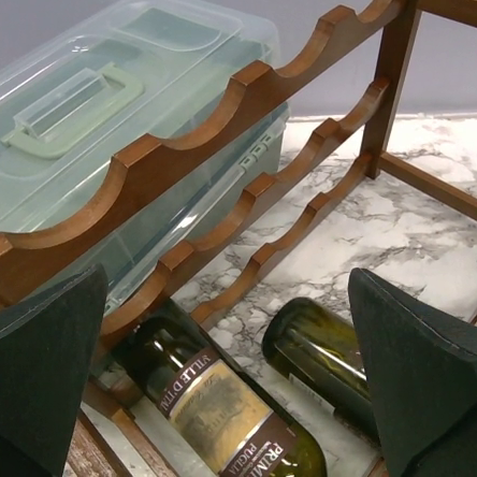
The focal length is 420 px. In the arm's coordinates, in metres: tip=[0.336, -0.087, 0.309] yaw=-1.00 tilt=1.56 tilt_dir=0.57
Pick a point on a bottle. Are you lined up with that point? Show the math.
Bottle: pixel (236, 428)
Spot straight below the gripper: (251, 429)
Gap right in the image ≈ -0.010 m
Gap up in the image ≈ 0.001 m
Image right, in the arm's axes = (cos(yaw), sin(yaw)) = (cos(-1.00), sin(-1.00)) = (0.540, -0.841)
Image up, in the arm's axes = (-sin(yaw), cos(yaw)) = (0.841, 0.540)
Move = gap right × image right + gap up × image up = -0.010 × (0.540, -0.841) + 0.001 × (0.841, 0.540) = (-0.005, 0.009) m
Target = tip + move = (0.336, -0.087) + (-0.005, 0.009) = (0.331, -0.078) m
Length of the move = √((-0.005)² + 0.009²) = 0.010 m
Lined up (within 0.02 m)? 0.010 < 0.02, so yes
